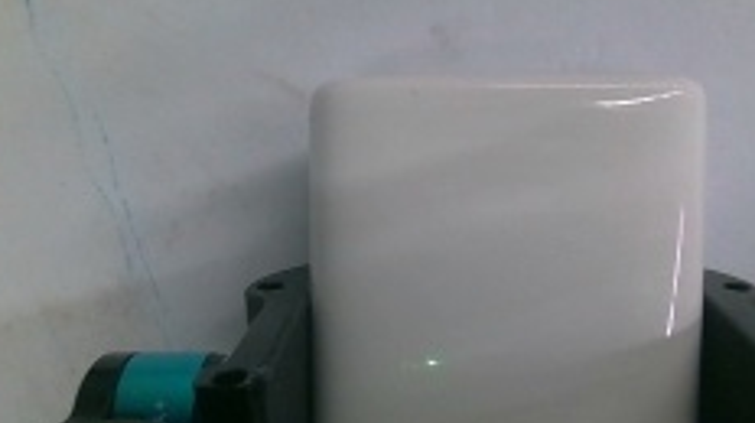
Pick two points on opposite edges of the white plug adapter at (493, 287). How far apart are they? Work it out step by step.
True size ≈ 4.3 cm
Edge pixels: (314, 287), (701, 287)
Size in pixels = 701 − 314 = 387 px
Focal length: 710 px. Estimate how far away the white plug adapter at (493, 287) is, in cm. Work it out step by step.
Depth = focal length × true size / size in pixels = 710 × 4.3 / 387 = 7.9 cm
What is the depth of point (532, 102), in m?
0.077
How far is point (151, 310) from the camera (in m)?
0.110
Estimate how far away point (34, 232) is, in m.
0.110
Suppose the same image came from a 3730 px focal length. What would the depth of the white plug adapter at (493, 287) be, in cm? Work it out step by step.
Depth = focal length × true size / size in pixels = 3730 × 4.3 / 387 = 41.4 cm
